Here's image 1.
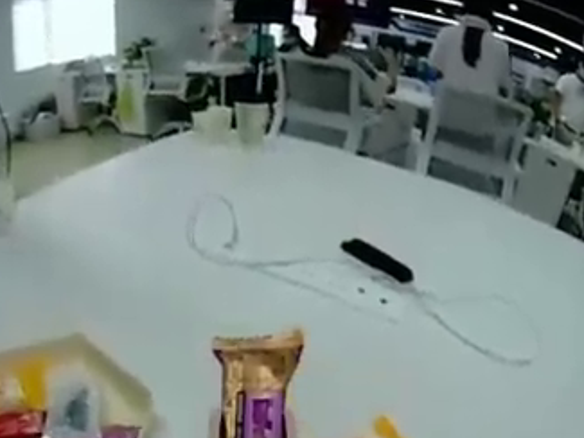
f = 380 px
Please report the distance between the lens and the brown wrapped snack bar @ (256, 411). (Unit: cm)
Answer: 12.2 centimetres
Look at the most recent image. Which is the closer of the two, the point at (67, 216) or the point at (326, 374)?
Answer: the point at (326, 374)
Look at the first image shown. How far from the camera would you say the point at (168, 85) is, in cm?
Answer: 350.2 centimetres
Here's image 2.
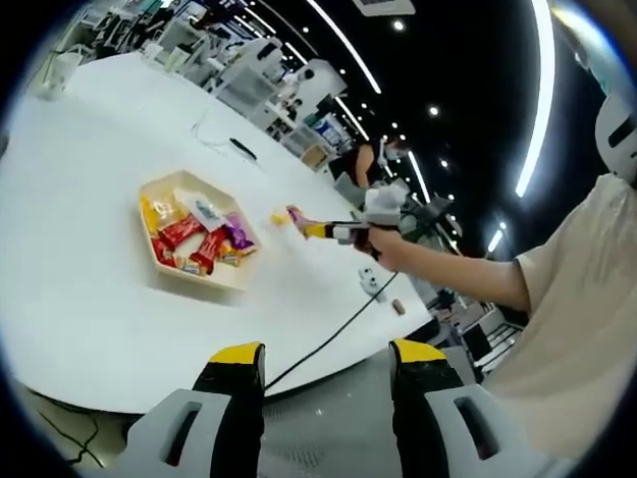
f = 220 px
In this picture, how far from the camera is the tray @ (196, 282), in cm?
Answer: 22.1 centimetres
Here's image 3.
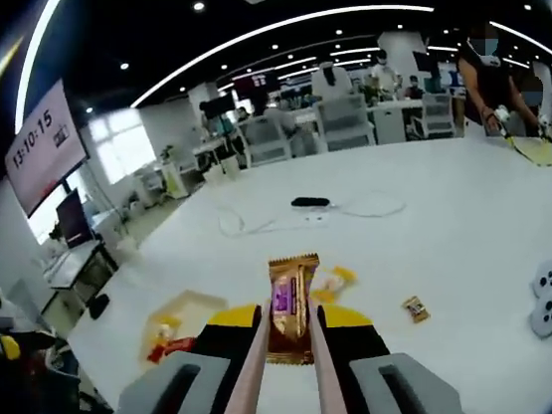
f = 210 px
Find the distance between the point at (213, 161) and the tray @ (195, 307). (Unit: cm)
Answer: 372.9 centimetres
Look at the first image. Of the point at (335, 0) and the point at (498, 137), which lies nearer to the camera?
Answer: the point at (498, 137)
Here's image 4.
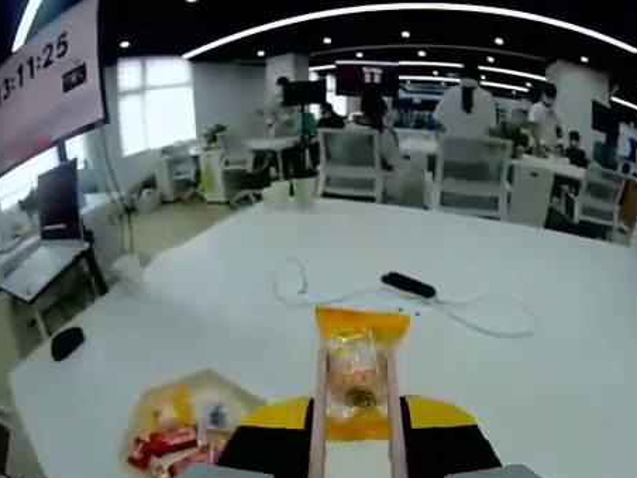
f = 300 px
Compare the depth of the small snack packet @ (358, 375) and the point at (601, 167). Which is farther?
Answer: the point at (601, 167)
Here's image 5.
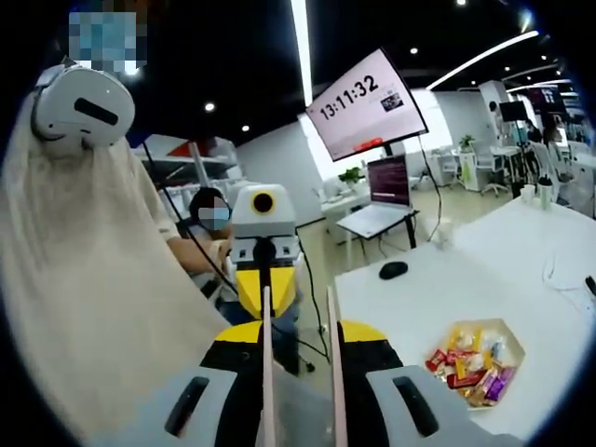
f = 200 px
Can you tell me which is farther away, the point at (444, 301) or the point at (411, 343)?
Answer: the point at (444, 301)
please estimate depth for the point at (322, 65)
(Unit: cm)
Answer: 243.4 centimetres
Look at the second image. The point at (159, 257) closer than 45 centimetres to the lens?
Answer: yes
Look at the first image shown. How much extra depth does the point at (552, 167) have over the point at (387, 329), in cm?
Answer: 170.6 centimetres
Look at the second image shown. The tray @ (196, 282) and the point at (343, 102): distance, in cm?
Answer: 581.1 centimetres
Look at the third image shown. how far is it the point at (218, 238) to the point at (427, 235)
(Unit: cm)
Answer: 53.4 centimetres
